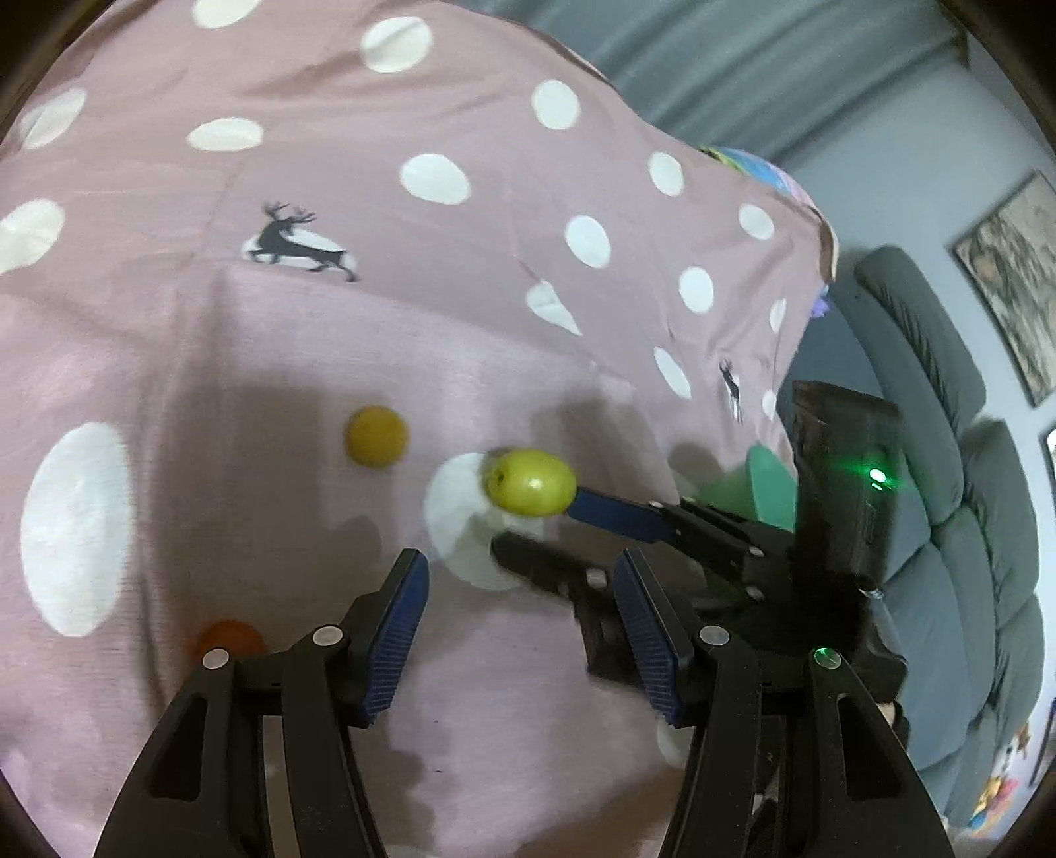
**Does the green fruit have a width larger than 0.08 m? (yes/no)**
no

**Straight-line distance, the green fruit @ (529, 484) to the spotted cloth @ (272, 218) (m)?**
0.226

